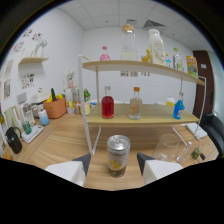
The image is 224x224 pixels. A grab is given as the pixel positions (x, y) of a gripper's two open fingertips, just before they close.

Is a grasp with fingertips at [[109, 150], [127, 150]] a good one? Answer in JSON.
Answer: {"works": false, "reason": "too_narrow"}

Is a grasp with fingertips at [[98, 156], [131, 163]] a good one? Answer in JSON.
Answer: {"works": false, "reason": "slips"}

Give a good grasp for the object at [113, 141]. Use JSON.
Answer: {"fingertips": [[103, 149], [133, 150]]}

